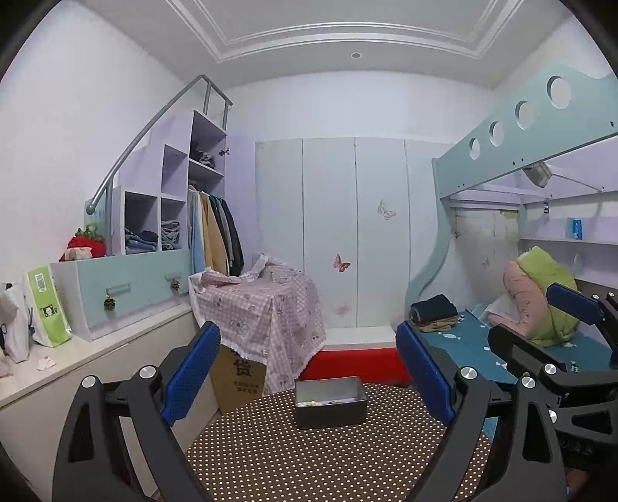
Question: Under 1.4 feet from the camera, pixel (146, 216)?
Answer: No.

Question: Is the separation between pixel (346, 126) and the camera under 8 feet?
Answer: Yes.

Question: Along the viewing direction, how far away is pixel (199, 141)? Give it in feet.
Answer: Approx. 5.3 feet.

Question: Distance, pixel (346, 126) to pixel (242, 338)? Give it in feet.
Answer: Approx. 5.5 feet.

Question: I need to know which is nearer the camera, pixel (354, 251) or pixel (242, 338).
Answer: Pixel (242, 338).

